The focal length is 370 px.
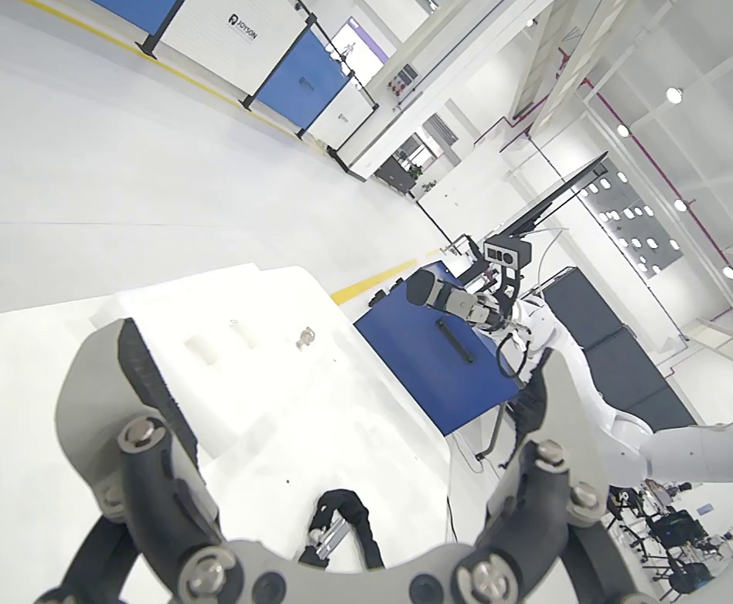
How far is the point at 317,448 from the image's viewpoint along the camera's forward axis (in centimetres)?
52.0

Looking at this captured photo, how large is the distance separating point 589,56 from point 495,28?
191.6 centimetres

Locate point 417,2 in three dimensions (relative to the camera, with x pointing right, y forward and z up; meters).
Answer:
(0.792, 5.874, 4.608)

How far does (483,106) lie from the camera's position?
747.7 cm

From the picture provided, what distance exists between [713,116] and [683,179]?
5.035 feet

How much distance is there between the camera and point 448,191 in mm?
7827

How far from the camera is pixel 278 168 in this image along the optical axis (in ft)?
12.01

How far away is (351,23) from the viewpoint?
19.794 ft

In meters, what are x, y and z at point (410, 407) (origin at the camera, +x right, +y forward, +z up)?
(0.108, 0.888, -0.256)

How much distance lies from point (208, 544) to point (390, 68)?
22.701 ft

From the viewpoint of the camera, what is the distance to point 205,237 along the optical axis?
1860 mm

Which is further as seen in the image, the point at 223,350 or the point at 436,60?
the point at 436,60

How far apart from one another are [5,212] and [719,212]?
9.05 metres

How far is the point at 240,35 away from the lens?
3.46m

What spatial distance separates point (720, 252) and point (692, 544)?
511.5 cm

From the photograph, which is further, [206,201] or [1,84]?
[206,201]

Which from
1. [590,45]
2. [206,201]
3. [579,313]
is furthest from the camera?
[590,45]

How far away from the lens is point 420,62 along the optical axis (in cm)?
587.6

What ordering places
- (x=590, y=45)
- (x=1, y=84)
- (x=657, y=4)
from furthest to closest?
(x=590, y=45)
(x=657, y=4)
(x=1, y=84)

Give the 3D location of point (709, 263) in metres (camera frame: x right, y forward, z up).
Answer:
(6.381, 6.870, 0.726)

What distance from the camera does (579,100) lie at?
23.916 feet

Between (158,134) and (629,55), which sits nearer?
(158,134)

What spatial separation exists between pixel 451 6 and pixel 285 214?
4754 millimetres
